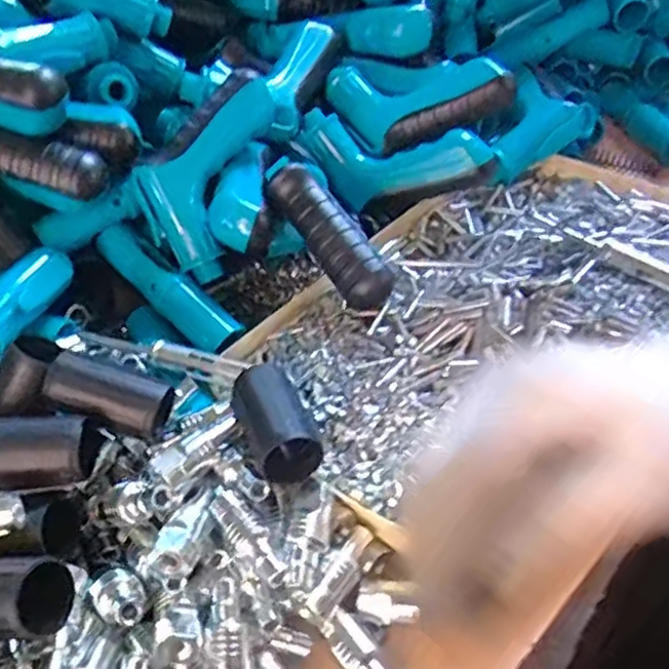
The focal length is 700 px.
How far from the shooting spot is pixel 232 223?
0.453m

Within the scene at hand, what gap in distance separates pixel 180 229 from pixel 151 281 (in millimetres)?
40

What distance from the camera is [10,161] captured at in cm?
42.3

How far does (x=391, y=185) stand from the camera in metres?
0.515

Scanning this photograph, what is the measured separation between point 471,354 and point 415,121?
211mm

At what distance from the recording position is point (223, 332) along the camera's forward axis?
450 millimetres

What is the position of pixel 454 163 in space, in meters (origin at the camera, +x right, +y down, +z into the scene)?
(0.085, -0.121, 0.498)

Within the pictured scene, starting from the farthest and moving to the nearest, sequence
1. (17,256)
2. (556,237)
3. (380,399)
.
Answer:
1. (556,237)
2. (17,256)
3. (380,399)

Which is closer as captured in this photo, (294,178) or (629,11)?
(294,178)

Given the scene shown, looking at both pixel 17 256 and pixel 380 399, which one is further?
pixel 17 256

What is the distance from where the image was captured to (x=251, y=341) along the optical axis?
18.39 inches

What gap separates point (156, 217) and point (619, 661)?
510 millimetres

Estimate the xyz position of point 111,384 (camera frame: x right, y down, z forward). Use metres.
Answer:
(-0.117, 0.026, 0.366)

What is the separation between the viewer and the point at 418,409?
0.380 m

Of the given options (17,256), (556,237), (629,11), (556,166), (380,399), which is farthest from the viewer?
(629,11)

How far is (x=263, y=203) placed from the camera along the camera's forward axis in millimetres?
448

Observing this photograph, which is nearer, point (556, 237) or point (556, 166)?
point (556, 237)

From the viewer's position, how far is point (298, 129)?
51.9cm

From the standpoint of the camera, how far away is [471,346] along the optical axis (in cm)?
39.3

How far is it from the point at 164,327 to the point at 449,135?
24.4cm

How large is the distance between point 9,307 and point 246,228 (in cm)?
15.0

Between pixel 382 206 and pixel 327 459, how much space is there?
0.222 m

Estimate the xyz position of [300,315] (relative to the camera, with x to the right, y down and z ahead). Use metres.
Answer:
(-0.023, -0.013, 0.464)
